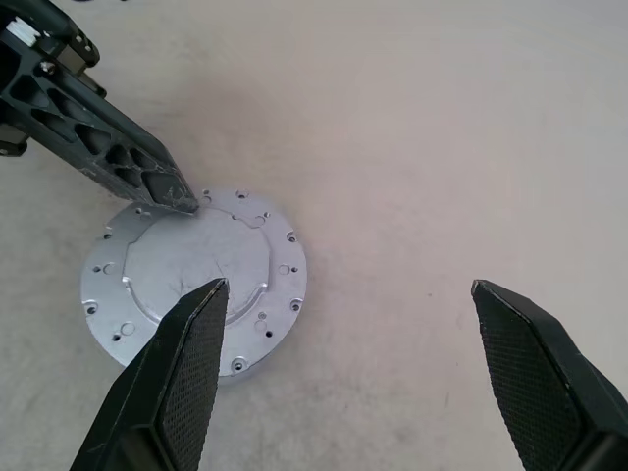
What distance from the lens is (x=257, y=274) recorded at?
0.578 feet

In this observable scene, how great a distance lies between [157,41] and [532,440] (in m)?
0.311

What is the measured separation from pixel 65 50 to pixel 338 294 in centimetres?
15.7

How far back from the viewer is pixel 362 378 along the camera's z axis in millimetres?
186

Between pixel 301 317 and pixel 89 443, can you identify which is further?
pixel 301 317

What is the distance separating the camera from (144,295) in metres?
0.160

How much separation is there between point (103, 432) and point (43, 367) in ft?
0.457

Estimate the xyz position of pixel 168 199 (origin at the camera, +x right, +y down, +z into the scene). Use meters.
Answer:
(-0.061, -0.013, 0.165)

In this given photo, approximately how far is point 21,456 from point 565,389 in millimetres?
187

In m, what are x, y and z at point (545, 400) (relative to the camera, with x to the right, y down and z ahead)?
(0.043, 0.032, 0.070)

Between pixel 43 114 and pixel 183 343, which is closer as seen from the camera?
pixel 183 343

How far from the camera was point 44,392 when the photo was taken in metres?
0.161

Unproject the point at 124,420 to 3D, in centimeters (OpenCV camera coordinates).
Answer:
(-2.9, 3.0, 5.9)

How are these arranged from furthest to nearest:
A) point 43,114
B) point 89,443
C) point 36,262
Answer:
point 36,262
point 43,114
point 89,443

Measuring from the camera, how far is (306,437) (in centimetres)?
16.9

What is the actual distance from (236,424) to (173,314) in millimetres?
109

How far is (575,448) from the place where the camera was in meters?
0.062

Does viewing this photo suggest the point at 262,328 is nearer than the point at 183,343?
No

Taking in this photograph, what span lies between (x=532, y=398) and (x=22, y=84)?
17.0cm

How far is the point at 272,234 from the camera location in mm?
191

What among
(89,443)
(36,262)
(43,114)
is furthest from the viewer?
(36,262)

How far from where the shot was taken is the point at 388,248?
8.89 inches

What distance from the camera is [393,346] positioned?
196mm
